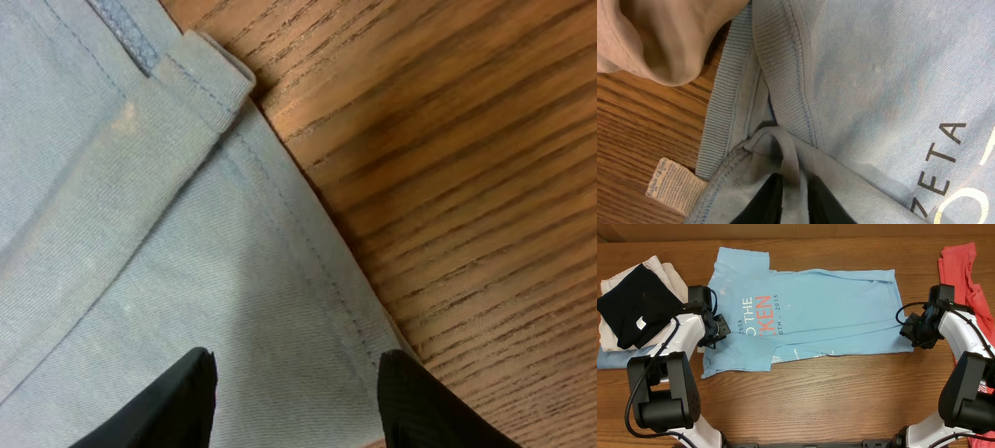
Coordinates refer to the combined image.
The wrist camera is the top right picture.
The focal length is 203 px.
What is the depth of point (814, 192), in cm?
7.4
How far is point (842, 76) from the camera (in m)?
0.102
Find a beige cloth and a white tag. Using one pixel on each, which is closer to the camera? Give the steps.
Beige cloth: at (659, 37), depth ≈ 8.3 cm
White tag: at (671, 186), depth ≈ 11.2 cm
Depths: 8.3 < 11.2
Closer: beige cloth
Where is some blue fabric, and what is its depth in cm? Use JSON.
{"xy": [793, 168], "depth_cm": 9.5}
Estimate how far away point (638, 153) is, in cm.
10.7
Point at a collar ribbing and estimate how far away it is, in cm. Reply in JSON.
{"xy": [725, 106], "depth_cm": 10.2}
